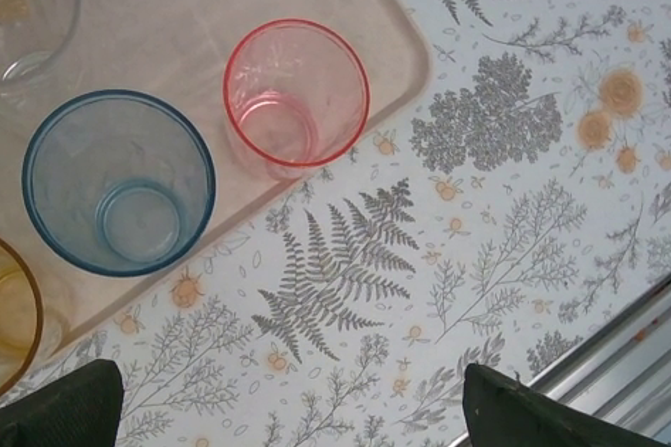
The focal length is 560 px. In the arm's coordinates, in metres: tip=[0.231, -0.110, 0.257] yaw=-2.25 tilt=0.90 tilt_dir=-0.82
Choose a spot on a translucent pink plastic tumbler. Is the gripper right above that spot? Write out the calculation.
Translucent pink plastic tumbler: at (295, 81)
Going straight down, the gripper lands at: (231, 337)
Error right in the picture ≈ 0.043 m
Error up in the picture ≈ 0.180 m
Picture right, in the arm's axes = (cos(yaw), sin(yaw)) = (cos(-2.25), sin(-2.25)) = (-0.628, -0.778)
Picture up, in the arm's axes = (-sin(yaw), cos(yaw)) = (0.778, -0.628)
Move = error right × picture right + error up × picture up = 0.043 × (-0.628, -0.778) + 0.180 × (0.778, -0.628) = (0.113, -0.146) m
Target = tip + move = (0.231, -0.110) + (0.113, -0.146) = (0.344, -0.256) m
Distance to move = √(0.113² + (-0.146)²) = 0.185 m
Lined up (within 0.02 m)? 0.185 ≥ 0.02, so no
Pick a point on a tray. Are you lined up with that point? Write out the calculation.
Tray: at (163, 24)
Going straight down, the gripper lands at: (231, 337)
Error right in the picture ≈ -0.049 m
Error up in the picture ≈ 0.218 m
Picture right, in the arm's axes = (cos(yaw), sin(yaw)) = (cos(-2.25), sin(-2.25)) = (-0.628, -0.778)
Picture up, in the arm's axes = (-sin(yaw), cos(yaw)) = (0.778, -0.628)
Move = error right × picture right + error up × picture up = -0.049 × (-0.628, -0.778) + 0.218 × (0.778, -0.628) = (0.200, -0.099) m
Target = tip + move = (0.231, -0.110) + (0.200, -0.099) = (0.431, -0.209) m
Distance to move = √(0.200² + (-0.099)²) = 0.223 m
Lined up (within 0.02 m)? 0.223 ≥ 0.02, so no
